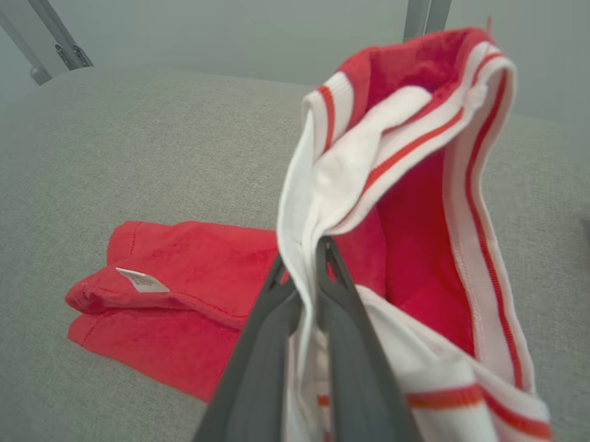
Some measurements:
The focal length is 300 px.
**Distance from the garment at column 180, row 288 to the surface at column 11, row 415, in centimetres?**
18.5 centimetres

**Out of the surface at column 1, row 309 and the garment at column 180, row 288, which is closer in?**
the garment at column 180, row 288

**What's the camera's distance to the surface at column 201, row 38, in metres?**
0.749 metres

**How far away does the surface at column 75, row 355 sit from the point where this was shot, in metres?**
0.252 metres

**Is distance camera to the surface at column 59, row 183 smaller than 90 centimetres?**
yes

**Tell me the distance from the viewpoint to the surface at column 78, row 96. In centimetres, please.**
47.3 centimetres

